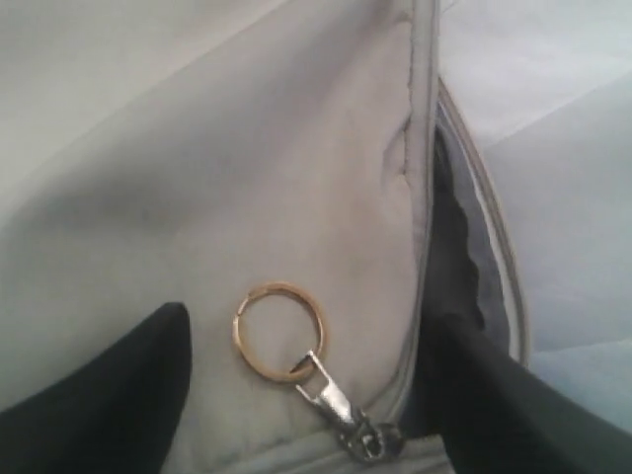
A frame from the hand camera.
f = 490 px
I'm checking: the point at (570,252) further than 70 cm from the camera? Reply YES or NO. NO
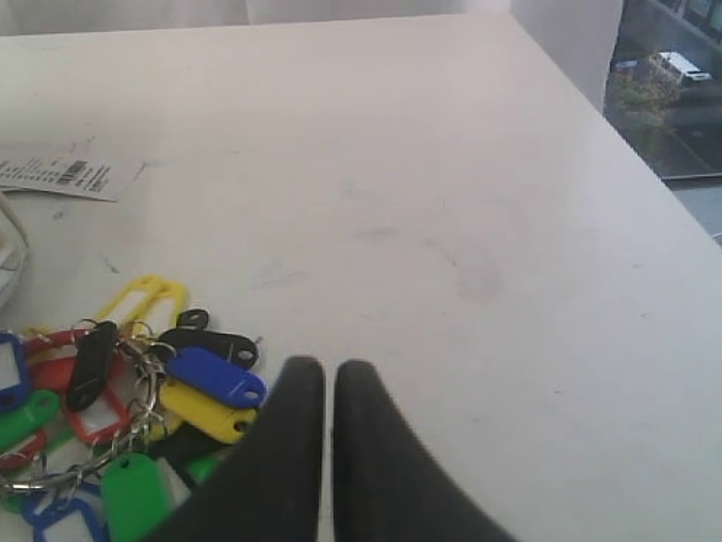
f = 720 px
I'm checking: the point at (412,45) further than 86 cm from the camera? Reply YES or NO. NO
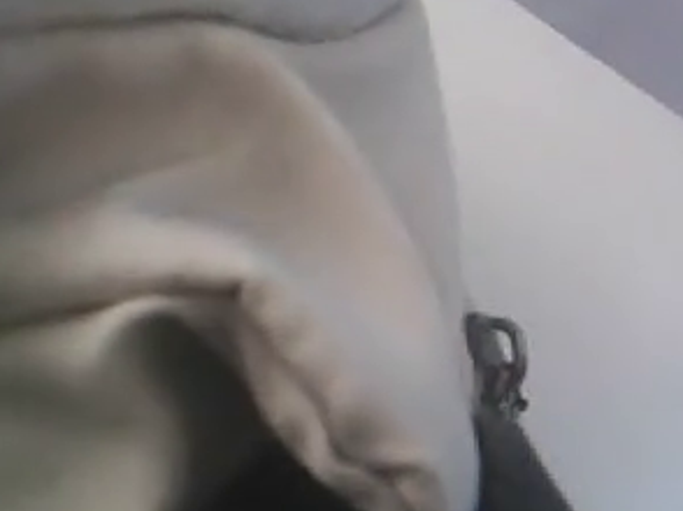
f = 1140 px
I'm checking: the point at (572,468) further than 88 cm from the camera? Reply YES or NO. NO
